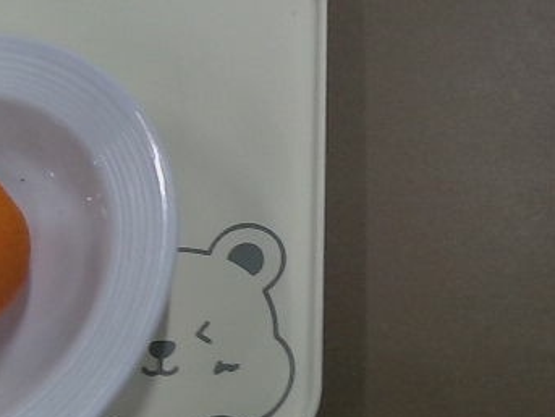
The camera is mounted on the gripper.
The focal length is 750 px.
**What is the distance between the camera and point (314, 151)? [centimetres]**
The z-distance from the camera to point (314, 151) is 35.2 centimetres.

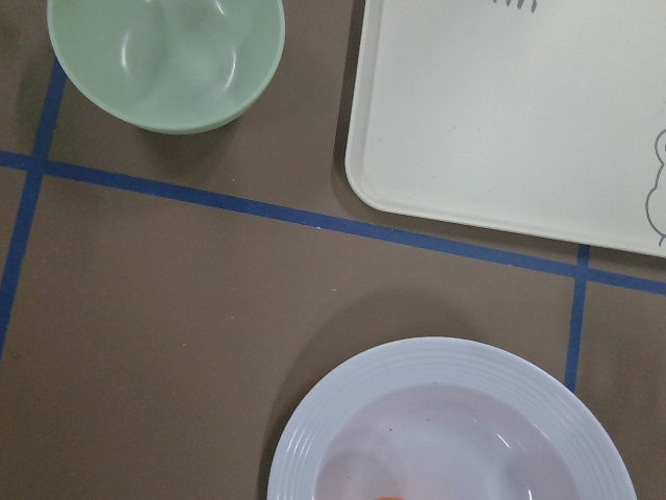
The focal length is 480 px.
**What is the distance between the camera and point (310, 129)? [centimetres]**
The z-distance from the camera to point (310, 129) is 35.2 centimetres.

